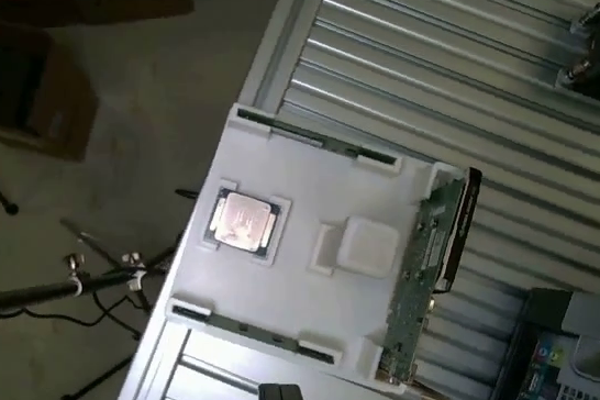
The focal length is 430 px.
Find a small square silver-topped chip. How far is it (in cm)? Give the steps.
Pixel: (242, 221)
Edge pixels: (214, 212), (270, 231)
Span in pixels = sqrt((270 - 214)^2 + (231 - 212)^2) = 59 px
Real span ≈ 4.9 cm
Distance = focal length * real span / span in pixels = 430 * 4.9 / 59 = 35.7 cm
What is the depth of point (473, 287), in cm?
37.2
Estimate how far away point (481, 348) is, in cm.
36.8
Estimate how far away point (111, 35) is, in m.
1.272
